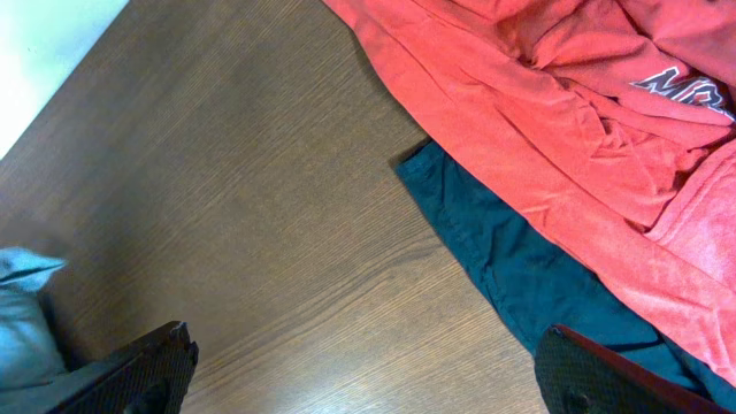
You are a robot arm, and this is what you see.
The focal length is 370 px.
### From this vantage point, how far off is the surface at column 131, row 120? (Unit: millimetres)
434 mm.

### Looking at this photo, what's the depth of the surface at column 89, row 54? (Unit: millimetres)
441 mm.

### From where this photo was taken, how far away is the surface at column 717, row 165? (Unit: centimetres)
25.5 cm.

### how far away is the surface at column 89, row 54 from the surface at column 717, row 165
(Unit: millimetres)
621 mm.

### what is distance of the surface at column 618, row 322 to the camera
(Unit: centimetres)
29.8 cm.

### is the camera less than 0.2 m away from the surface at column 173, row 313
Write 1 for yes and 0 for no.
0

